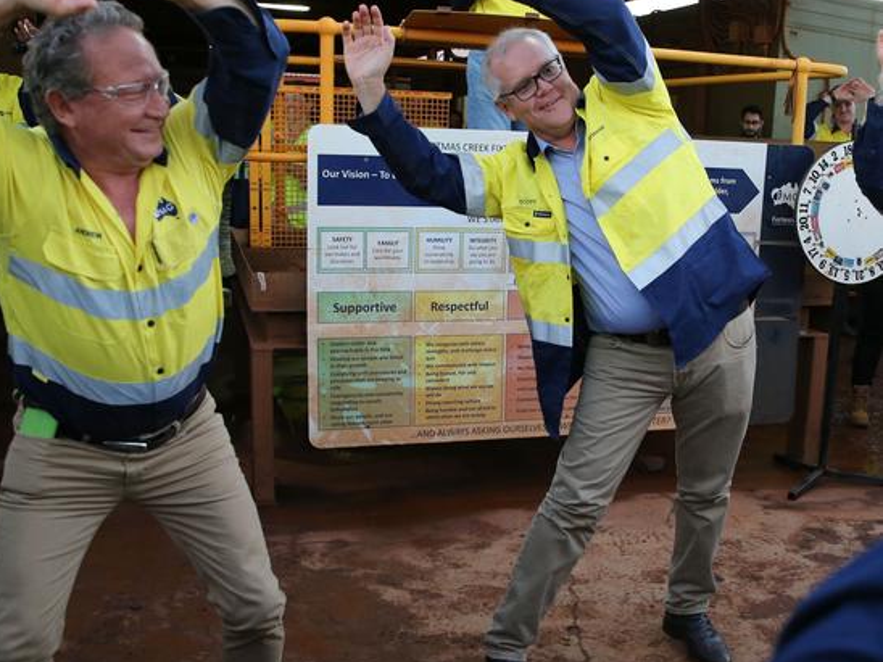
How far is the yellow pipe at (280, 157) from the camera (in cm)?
389.3
